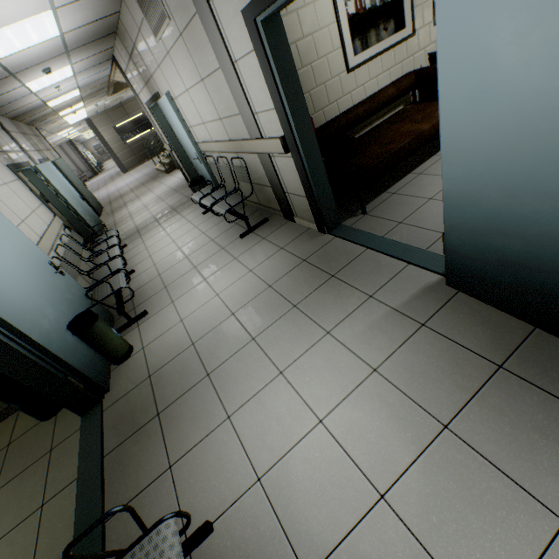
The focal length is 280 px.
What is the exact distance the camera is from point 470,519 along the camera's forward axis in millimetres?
1243

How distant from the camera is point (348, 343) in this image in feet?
7.08

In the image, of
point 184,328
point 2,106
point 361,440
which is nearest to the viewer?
point 361,440

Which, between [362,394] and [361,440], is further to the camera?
[362,394]

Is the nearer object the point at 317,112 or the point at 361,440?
the point at 361,440

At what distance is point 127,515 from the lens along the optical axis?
182 cm

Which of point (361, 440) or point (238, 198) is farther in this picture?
point (238, 198)

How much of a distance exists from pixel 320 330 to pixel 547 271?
57.7 inches

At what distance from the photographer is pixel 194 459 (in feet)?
6.35

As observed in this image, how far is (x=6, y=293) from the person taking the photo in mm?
2299

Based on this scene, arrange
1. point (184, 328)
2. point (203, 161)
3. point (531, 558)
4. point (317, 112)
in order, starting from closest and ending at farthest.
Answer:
point (531, 558) → point (184, 328) → point (317, 112) → point (203, 161)

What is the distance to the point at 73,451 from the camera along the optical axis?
2.41 m

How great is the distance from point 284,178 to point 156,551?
340 centimetres

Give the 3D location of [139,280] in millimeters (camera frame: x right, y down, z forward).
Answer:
(-2284, 21, 4555)

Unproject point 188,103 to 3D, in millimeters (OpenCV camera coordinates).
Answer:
(-1512, -2915, 4629)

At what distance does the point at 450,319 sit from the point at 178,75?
490cm

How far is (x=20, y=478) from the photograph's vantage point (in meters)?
2.41

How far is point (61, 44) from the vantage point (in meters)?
4.66

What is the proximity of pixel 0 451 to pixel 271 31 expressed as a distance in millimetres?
4619

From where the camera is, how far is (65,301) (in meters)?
3.02

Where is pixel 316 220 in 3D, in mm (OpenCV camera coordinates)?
(454, -721, 3416)

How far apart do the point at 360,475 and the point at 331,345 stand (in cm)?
88

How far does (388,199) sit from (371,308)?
1809 millimetres
